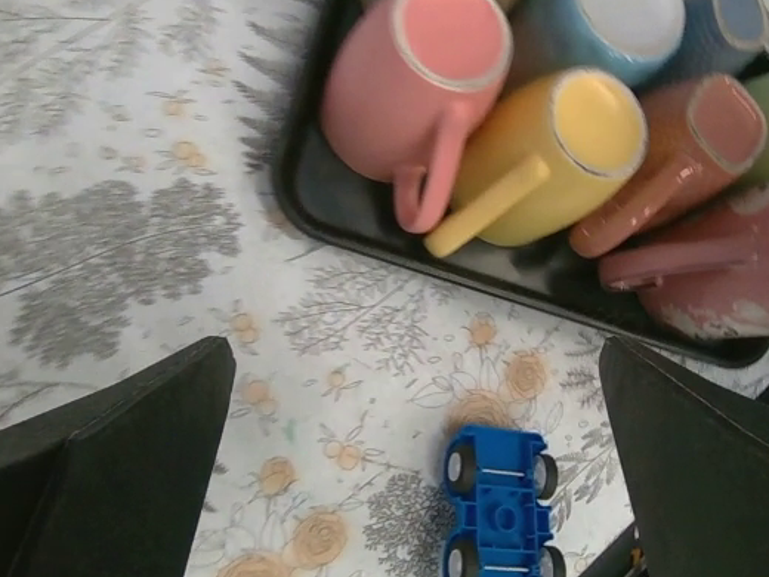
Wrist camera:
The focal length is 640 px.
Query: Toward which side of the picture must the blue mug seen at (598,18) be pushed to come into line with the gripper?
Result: left
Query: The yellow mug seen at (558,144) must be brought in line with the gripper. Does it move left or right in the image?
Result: left
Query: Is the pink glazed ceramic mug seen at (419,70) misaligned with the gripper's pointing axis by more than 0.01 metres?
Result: yes
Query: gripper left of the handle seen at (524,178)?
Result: yes
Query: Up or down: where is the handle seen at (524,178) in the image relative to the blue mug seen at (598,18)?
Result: down
